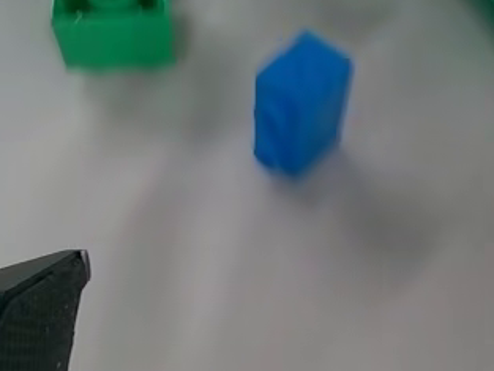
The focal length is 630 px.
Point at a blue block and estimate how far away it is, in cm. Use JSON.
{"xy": [303, 103], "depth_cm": 15.0}
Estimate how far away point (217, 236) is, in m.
0.17
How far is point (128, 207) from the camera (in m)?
0.17
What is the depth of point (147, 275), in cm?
16.6
